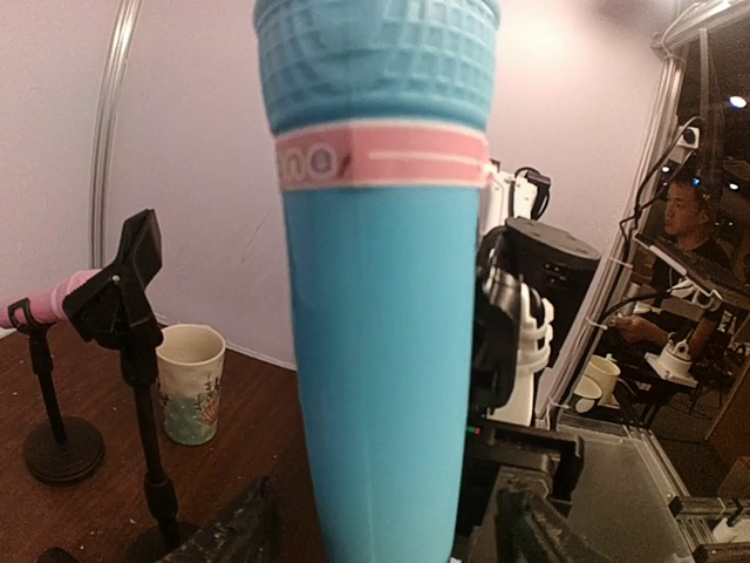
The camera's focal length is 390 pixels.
- claw tip to the pink microphone at pixel (45,304) distance: 35 centimeters
